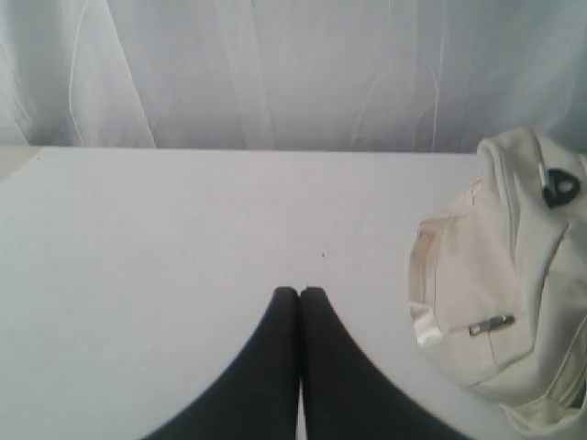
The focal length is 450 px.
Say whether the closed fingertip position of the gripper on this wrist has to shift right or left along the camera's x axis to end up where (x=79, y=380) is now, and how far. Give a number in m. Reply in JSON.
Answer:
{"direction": "left", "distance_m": 0.219}

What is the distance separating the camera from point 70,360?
1.600 ft

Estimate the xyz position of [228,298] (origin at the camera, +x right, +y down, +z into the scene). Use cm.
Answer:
(-7.7, 12.0, 55.0)

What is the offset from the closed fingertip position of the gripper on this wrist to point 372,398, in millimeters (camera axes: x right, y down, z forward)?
(11, -2, -50)

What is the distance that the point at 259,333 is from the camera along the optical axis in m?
0.092

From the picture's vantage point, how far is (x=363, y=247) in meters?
0.612

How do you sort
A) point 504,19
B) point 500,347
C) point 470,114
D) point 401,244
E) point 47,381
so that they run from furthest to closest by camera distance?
point 470,114
point 504,19
point 401,244
point 47,381
point 500,347

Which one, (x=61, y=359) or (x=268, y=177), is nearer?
(x=61, y=359)

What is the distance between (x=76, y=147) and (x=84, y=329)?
0.575 metres

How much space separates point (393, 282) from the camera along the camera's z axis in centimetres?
55.7

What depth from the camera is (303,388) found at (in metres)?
0.095

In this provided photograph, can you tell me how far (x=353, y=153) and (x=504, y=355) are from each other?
49.6 centimetres

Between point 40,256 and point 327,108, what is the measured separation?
1.718 feet

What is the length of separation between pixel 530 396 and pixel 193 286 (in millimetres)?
380

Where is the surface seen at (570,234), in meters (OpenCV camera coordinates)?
(0.210, 0.026, 0.346)

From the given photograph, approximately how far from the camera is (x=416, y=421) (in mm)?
63

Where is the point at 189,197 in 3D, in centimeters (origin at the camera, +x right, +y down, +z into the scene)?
(-16.8, -0.4, 73.9)

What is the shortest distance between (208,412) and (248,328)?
46.1 centimetres

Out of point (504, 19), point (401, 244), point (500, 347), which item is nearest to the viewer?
point (500, 347)

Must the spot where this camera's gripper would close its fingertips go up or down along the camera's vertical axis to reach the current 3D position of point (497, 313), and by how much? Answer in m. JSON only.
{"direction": "down", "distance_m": 0.071}

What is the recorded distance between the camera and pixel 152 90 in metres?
0.869

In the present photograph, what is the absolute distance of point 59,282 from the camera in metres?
0.592

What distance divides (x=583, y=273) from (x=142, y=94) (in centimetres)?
78.5

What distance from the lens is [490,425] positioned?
0.409 metres

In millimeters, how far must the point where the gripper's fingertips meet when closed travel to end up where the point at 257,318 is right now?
418

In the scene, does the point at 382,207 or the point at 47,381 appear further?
the point at 382,207

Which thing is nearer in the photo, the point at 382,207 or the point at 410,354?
the point at 410,354
